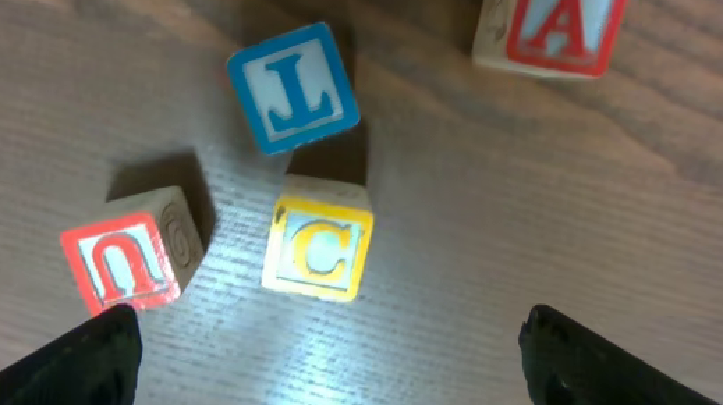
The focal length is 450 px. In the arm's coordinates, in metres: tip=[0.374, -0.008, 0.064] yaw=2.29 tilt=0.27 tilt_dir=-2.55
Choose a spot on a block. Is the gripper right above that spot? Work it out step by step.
Block: at (556, 16)
Going straight down, the gripper lands at: (319, 255)
Error right in the picture: about 0.065 m
Error up in the picture: about 0.071 m
Picture right, in the arm's axes = (cos(yaw), sin(yaw)) = (cos(2.29), sin(2.29)) = (-0.659, 0.752)
Picture up, in the arm's axes = (-sin(yaw), cos(yaw)) = (-0.752, -0.659)
Move = error right * picture right + error up * picture up = 0.065 * (-0.659, 0.752) + 0.071 * (-0.752, -0.659) = (-0.096, 0.002) m
Target = tip + move = (0.374, -0.008) + (-0.096, 0.002) = (0.278, -0.006) m
Length of the move = sqrt((-0.096)^2 + 0.002^2) = 0.096 m
Lined up (within 0.02 m)? 0.096 >= 0.02, so no
